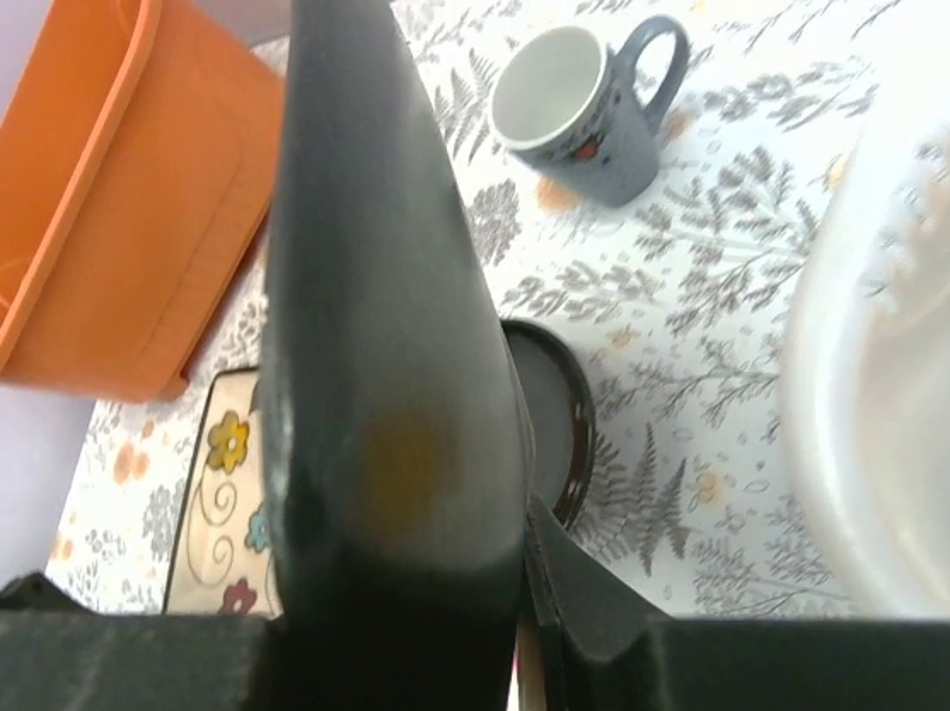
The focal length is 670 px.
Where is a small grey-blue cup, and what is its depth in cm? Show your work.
Pixel: (565, 111)
Edges: (501, 72), (662, 118)
Size in the image = √((662 - 501)² + (118 - 72)²) = 167 px
Actual size ≈ 8.9 cm
Distance from the camera = focal length · actual size / size in the image = 670 · 8.9 / 167 = 35.7 cm
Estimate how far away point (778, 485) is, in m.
0.306
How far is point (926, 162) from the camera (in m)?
0.165
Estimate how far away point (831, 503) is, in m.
0.157
